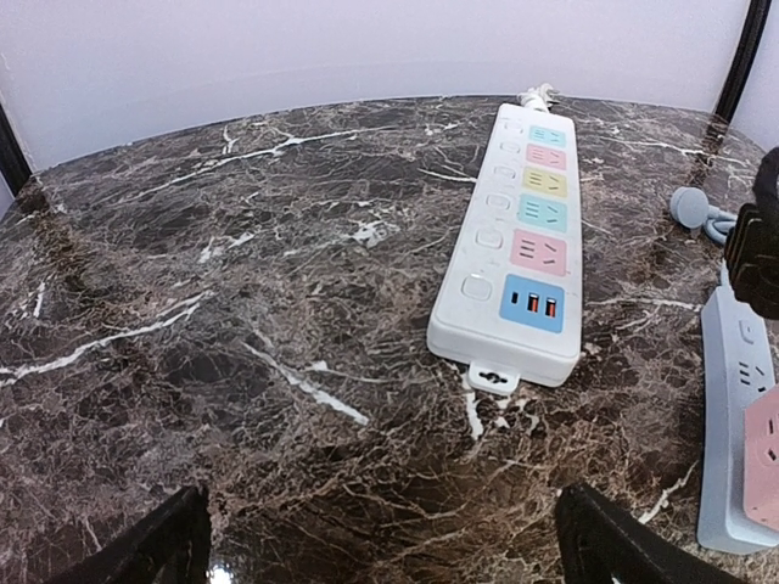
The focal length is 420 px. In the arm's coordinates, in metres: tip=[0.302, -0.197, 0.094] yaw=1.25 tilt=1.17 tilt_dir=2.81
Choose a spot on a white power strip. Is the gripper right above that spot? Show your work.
White power strip: pixel (517, 243)
Spot straight below the gripper: (382, 557)
Offset right in the picture: about 0.081 m
Offset up in the picture: about 0.163 m
Picture right, in the arm's axes = (cos(yaw), sin(yaw)) = (cos(1.25), sin(1.25)) = (0.315, 0.949)
Picture up, in the arm's axes = (-sin(yaw), cos(yaw)) = (-0.949, 0.315)
Move = offset right * picture right + offset up * picture up = 0.081 * (0.315, 0.949) + 0.163 * (-0.949, 0.315) = (-0.129, 0.128) m
New position = tip + move = (0.302, -0.197) + (-0.129, 0.128) = (0.173, -0.069) m
Distance to move = sqrt((-0.129)^2 + 0.128^2) = 0.182 m
Lined up (within 0.02 m)? 0.182 >= 0.02, so no
